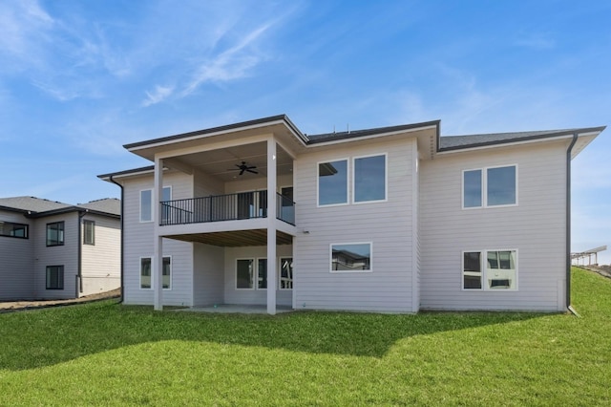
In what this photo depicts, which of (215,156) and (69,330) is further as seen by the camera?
(215,156)

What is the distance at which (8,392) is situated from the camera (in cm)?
529

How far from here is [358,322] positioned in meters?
8.71

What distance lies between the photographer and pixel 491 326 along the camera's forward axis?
823 centimetres

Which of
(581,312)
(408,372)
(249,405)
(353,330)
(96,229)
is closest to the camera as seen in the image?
(249,405)

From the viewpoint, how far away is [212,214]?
14031 millimetres

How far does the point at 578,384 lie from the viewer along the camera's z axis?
16.5 feet

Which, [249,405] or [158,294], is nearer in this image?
[249,405]

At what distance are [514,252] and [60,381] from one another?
428 inches

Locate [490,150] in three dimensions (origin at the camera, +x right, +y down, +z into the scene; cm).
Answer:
(538, -154, 1132)

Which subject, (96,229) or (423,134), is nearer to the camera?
(423,134)

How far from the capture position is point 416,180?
10719 millimetres

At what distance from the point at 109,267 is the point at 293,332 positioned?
16981 mm

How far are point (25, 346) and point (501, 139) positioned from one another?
12690mm

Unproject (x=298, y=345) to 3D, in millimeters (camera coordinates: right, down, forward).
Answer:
(-132, 2618, 7176)

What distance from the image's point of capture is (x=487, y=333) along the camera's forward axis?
757 cm

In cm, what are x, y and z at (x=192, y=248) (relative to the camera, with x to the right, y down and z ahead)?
(-395, 158, 1357)

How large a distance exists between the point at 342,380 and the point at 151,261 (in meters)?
11.0

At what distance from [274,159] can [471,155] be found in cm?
588

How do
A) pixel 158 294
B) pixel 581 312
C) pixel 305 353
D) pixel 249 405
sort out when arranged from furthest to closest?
pixel 158 294, pixel 581 312, pixel 305 353, pixel 249 405

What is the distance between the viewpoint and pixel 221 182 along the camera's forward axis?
1509 cm

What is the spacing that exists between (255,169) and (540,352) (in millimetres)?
9758

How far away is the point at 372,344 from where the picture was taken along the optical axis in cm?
709
